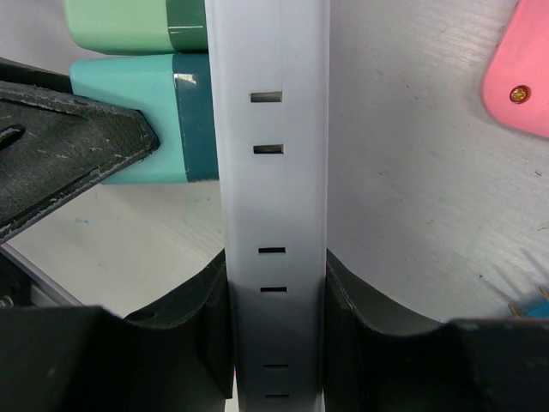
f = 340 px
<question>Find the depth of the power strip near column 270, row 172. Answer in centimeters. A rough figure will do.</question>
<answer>around 9 centimetres</answer>
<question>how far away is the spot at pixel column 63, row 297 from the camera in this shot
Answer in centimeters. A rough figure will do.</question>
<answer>around 29 centimetres</answer>
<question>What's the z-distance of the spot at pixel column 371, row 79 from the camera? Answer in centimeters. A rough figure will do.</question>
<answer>around 14 centimetres</answer>
